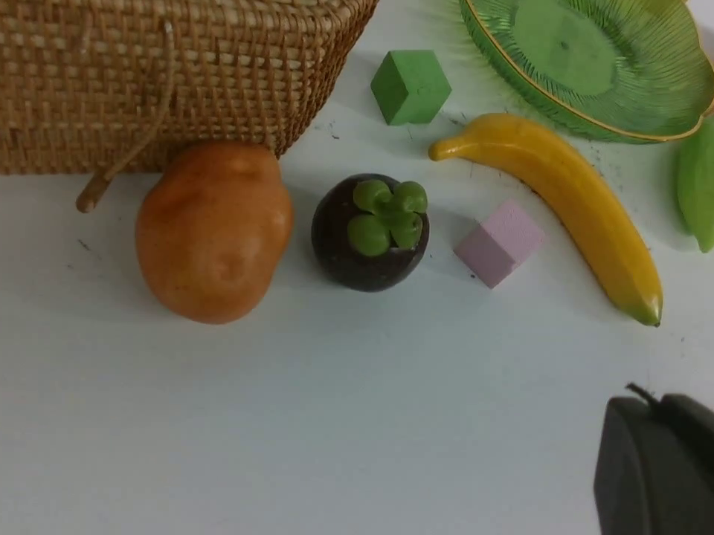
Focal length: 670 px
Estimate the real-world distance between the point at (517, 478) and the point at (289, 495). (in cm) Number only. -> 13.3
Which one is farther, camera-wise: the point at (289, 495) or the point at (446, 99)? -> point at (446, 99)
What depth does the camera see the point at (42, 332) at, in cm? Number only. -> 30.6
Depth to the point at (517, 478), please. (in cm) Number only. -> 37.1
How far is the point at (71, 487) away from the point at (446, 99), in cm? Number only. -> 34.4
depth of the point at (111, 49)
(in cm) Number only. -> 26.4
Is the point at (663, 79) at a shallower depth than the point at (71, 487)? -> no
